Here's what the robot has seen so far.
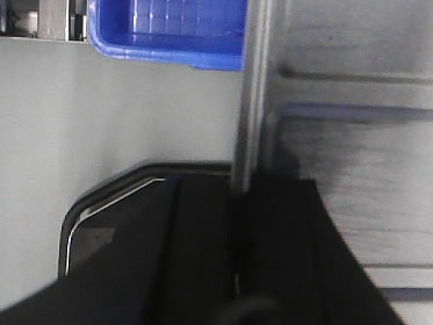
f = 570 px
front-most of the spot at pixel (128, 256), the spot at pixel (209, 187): the spot at pixel (128, 256)
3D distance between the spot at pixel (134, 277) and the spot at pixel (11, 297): 94.5 cm
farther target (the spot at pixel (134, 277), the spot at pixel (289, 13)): the spot at pixel (289, 13)
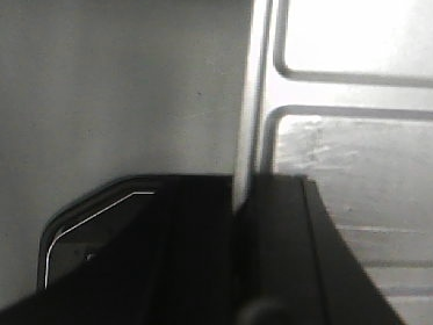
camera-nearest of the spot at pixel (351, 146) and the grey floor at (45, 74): the spot at pixel (351, 146)
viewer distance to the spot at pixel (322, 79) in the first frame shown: 12.6 cm
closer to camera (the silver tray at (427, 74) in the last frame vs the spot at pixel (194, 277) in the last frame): the spot at pixel (194, 277) in the last frame
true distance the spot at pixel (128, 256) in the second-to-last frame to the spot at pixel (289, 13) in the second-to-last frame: 6.3 cm
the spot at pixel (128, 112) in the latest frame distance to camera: 97.5 cm
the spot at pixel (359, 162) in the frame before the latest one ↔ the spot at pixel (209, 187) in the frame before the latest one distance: 4.1 cm
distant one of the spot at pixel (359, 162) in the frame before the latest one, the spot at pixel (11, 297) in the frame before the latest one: the spot at pixel (11, 297) in the frame before the latest one
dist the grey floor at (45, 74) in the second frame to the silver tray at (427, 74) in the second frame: 88.9 cm
